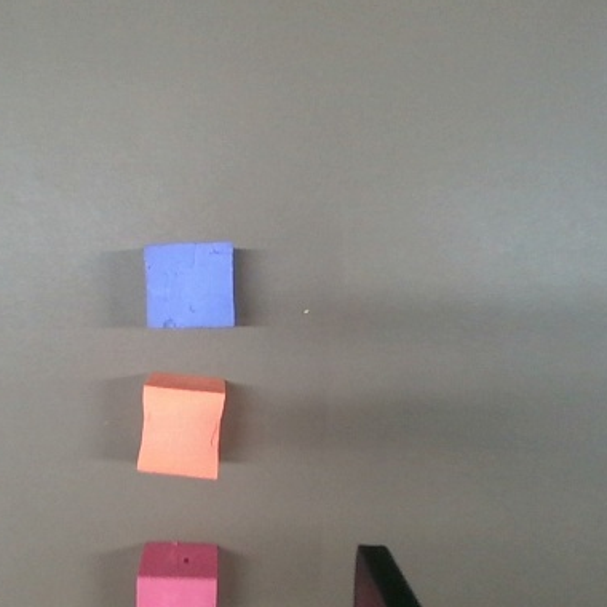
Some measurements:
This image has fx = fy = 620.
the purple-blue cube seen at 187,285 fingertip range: 286 mm.
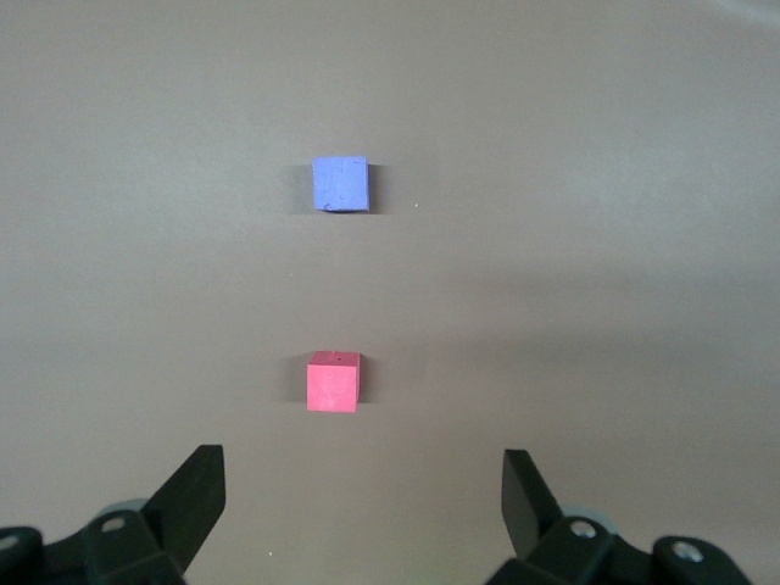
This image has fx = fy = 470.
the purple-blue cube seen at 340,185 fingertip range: 423 mm.
